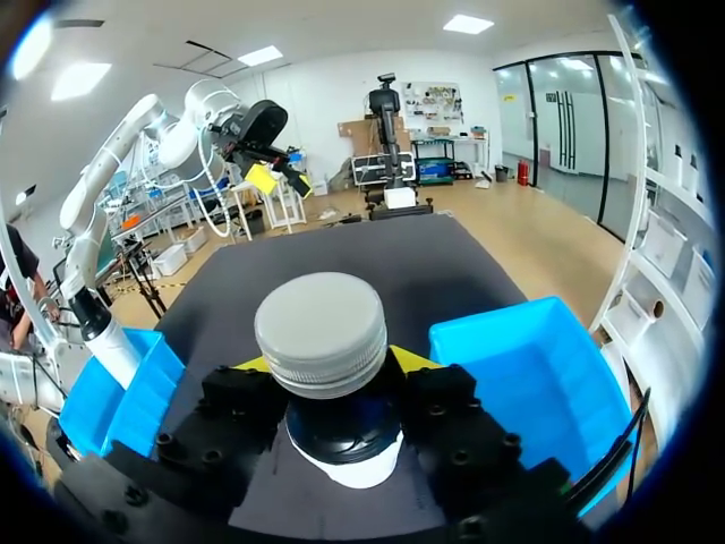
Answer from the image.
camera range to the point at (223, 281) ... 48 centimeters.
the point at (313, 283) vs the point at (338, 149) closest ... The point at (313, 283).
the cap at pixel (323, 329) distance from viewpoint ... 7 centimeters.
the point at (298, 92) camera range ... 328 centimeters.
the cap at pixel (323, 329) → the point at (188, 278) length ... 265 centimeters.
